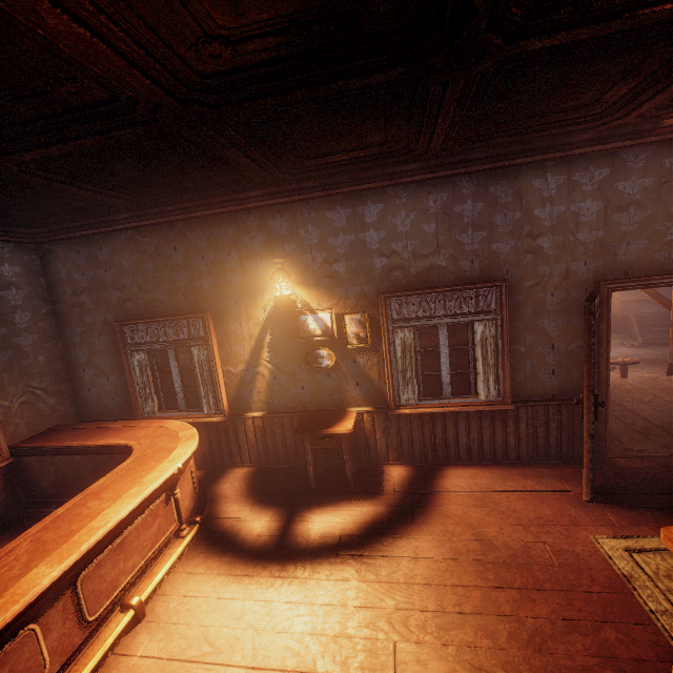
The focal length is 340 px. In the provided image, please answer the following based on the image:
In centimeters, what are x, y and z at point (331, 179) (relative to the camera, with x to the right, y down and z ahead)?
(-6, -197, 421)

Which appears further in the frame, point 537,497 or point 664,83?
point 537,497

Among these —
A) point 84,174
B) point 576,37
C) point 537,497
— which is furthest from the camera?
point 537,497

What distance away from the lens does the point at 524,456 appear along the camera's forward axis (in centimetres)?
450

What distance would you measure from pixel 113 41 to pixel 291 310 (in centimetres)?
328

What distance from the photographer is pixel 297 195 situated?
435 centimetres

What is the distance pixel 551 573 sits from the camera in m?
2.90

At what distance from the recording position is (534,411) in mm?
4371

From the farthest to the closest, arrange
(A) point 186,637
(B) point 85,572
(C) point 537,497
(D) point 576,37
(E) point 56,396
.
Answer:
(E) point 56,396, (C) point 537,497, (A) point 186,637, (B) point 85,572, (D) point 576,37

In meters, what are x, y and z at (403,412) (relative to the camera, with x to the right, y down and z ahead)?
(0.91, 1.03, 4.56)

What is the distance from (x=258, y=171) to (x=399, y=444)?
391cm

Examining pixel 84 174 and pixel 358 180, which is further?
pixel 358 180

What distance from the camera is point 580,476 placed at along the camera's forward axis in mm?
4102

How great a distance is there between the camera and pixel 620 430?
501 cm

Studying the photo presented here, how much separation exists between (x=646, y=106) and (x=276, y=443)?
5.70m

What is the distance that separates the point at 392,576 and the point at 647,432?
4.45m

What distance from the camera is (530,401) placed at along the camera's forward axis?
4.38 m

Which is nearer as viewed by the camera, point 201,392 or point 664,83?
point 664,83

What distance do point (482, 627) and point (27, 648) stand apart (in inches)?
122

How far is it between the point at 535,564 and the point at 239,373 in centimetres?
408

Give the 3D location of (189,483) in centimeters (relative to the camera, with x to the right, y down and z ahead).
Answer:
(-171, 171, 393)

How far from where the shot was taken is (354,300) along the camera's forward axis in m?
4.53

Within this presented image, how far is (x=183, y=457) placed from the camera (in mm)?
3664
